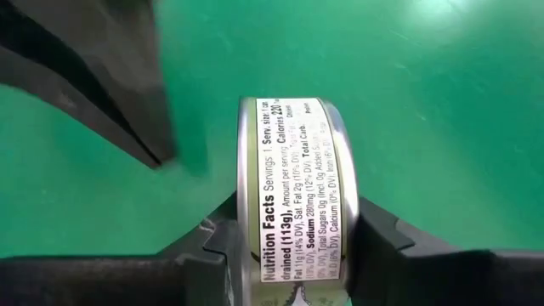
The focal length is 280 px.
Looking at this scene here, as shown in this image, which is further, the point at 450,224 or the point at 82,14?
the point at 450,224

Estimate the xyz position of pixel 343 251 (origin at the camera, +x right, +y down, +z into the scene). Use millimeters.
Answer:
(20, 27, 75)

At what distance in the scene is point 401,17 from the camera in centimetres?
20.1

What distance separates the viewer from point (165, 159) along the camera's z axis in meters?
0.12

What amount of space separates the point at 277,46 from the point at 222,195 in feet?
0.36

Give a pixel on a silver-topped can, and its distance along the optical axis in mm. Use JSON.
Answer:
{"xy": [292, 195], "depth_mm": 74}

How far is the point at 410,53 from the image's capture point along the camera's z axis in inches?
7.65

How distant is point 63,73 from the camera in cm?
10.2

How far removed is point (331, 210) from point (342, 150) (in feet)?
0.06

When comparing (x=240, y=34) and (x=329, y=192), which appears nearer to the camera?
(x=329, y=192)

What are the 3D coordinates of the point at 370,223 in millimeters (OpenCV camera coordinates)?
(26, 19, 72)

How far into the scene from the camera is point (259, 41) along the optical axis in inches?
7.64

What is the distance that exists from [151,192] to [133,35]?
0.312 ft

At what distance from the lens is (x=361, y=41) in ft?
0.64

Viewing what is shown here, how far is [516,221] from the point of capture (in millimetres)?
169

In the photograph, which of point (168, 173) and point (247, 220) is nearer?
point (247, 220)

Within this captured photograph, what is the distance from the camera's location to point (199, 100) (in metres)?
0.18

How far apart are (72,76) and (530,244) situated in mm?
256
